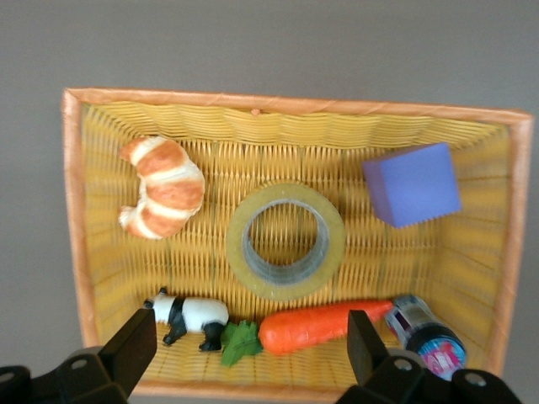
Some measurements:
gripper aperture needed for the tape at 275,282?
0.110m

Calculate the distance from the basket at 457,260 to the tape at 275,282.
0.190m

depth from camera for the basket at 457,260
0.335m

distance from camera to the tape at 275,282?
0.316m

